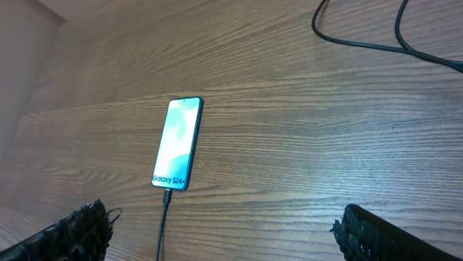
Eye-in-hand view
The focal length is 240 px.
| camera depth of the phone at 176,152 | 39 cm |
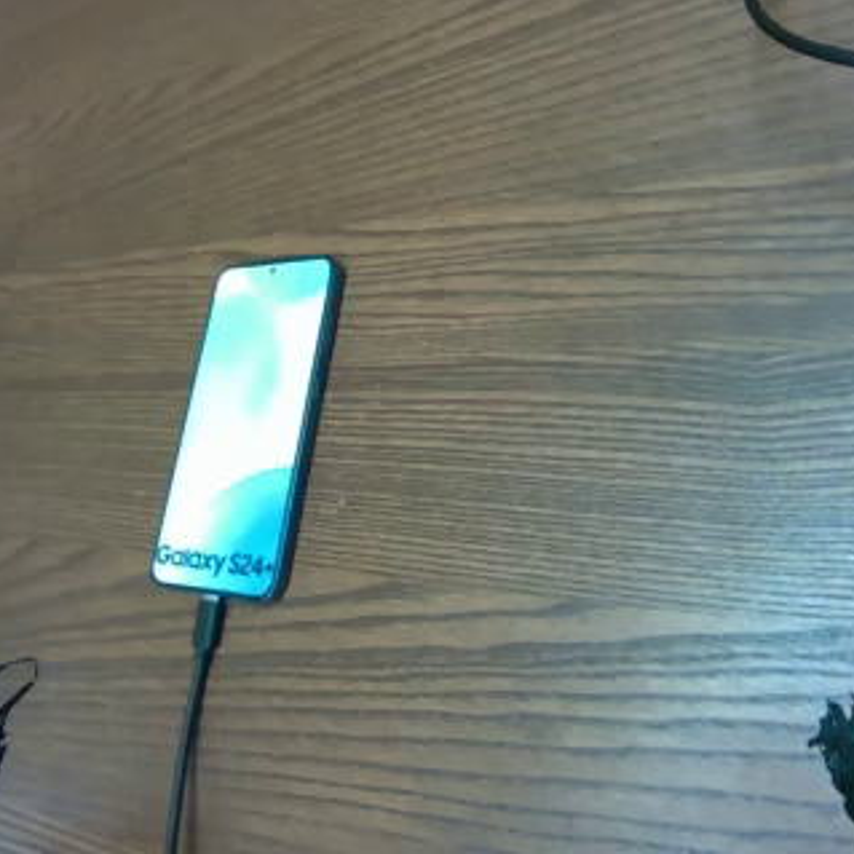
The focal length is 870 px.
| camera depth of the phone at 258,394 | 40 cm |
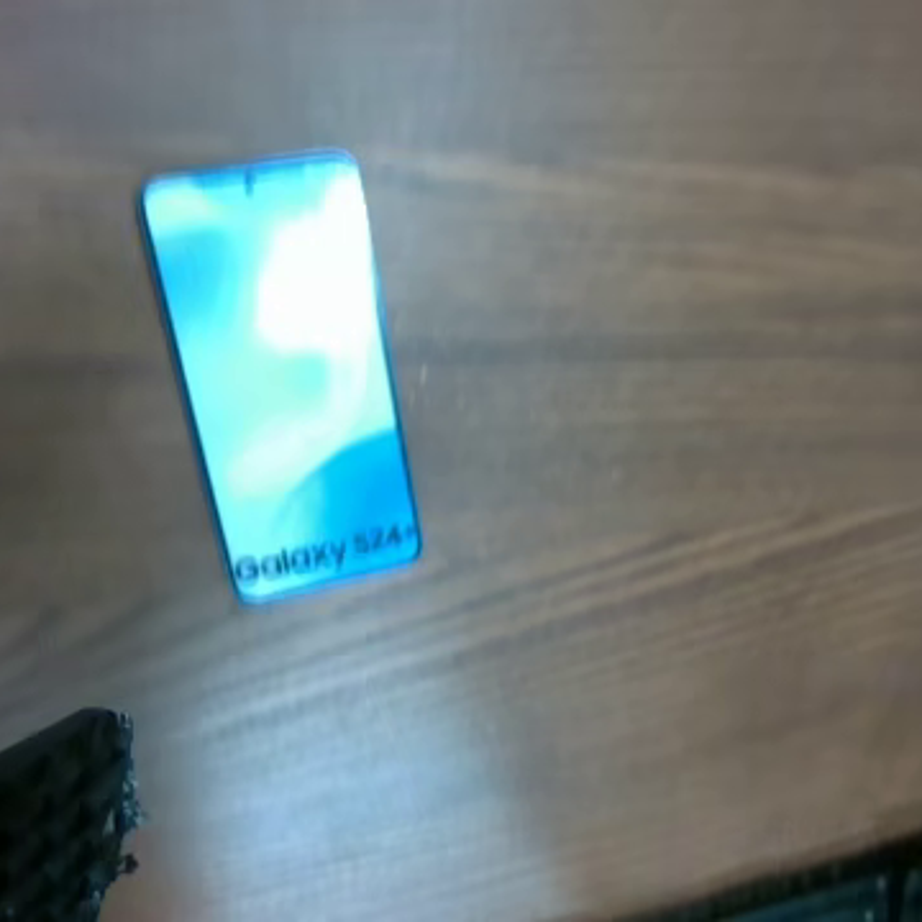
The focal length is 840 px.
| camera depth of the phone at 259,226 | 29 cm |
